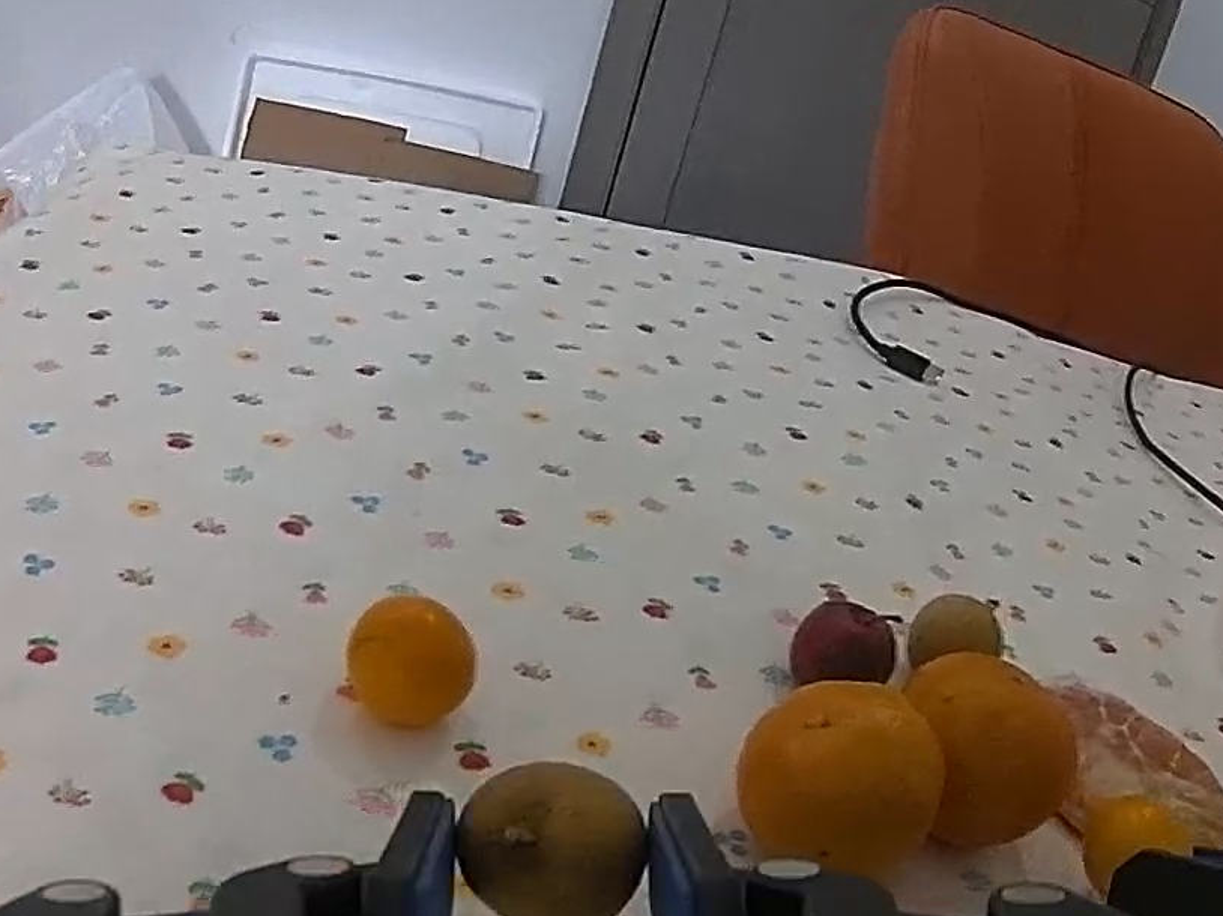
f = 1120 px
1. For a person standing where the camera is and facing the same way, which hand, right or left, is farther from the red fruit at (840,640)?
left
2. When shrinking the frame from the left edge only, which survives the crop longest, the small orange fruit at (406,653) or the red fruit at (840,640)?
the red fruit
3. Which way does the small orange fruit at (406,653) travel if it's shoved outward, away from the photo's middle, left or right?
left
4. If the arm drove the camera straight at either of the red fruit at (840,640) or the brownish-green round fruit at (549,843) at the same speed, which would leave less time to stop before impact?
the brownish-green round fruit
5. Suppose the lens is sharp at the distance of the brownish-green round fruit at (549,843). Is the red fruit at (840,640) blurry from being behind the focus or in front of the focus?
behind the focus
